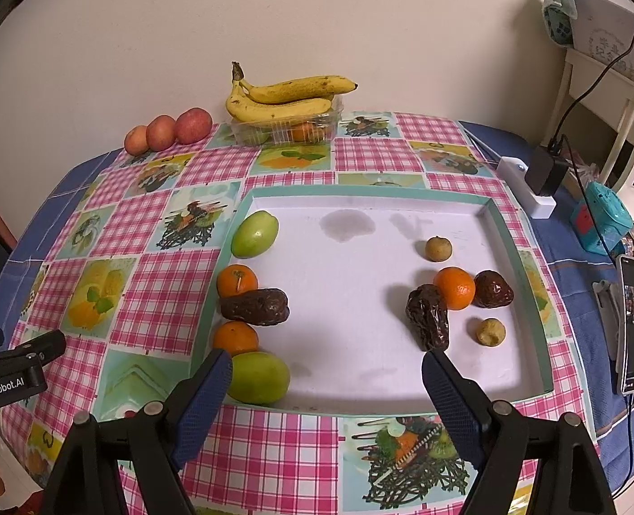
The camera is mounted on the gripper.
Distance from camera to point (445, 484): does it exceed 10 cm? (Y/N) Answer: Y
